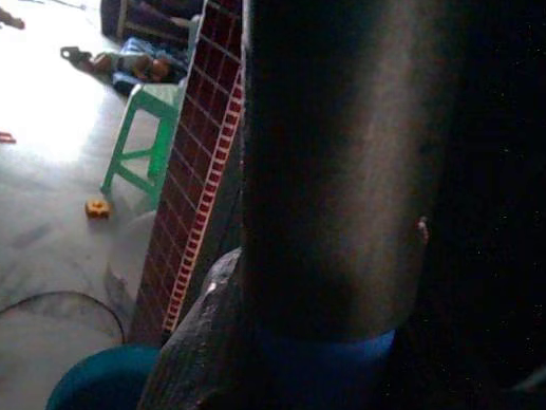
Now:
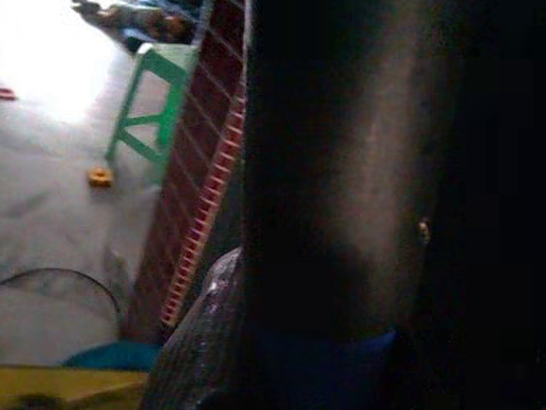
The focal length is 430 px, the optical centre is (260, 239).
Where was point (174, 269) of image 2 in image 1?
[174, 279]
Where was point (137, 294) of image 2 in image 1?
[139, 310]
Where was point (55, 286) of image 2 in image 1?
[61, 308]
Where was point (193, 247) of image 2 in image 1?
[192, 256]
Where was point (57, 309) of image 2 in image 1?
[64, 328]
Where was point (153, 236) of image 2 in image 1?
[153, 251]
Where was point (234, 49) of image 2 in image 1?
[219, 84]
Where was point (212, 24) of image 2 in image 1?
[197, 64]
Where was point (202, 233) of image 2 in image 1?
[199, 241]
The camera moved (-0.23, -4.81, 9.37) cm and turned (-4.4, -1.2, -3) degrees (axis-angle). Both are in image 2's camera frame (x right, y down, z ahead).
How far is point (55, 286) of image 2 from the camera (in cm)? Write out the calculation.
Same point in image 1: (61, 308)
Lens distortion: small
With the camera's turn undone = (61, 308) rotated by (4.4, 1.2, 3) degrees = (71, 264)
Disparity in y = 264 − 286 = -22 px
Pixels from centre = 264 − 239 = 25 px
Depth = (focal length × move down − pixels from centre × move ahead) / disparity = (430 × (-4.81) − 25 × 9.37) / (-22) = (-2068.3 − 234.25) / (-22) = -2302.55 / (-22) = 104.7 cm
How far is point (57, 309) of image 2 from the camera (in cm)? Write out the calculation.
Same point in image 1: (64, 328)
Lens distortion: small
With the camera's turn undone = (64, 328) rotated by (4.4, 1.2, 3) degrees = (74, 284)
Disparity in y = 284 − 309 = -25 px
Pixels from centre = 284 − 239 = 45 px
Depth = (focal length × move down − pixels from centre × move ahead) / disparity = (430 × (-4.81) − 45 × 9.37) / (-25) = (-2068.3 − 421.65) / (-25) = -2489.95 / (-25) = 99.6 cm
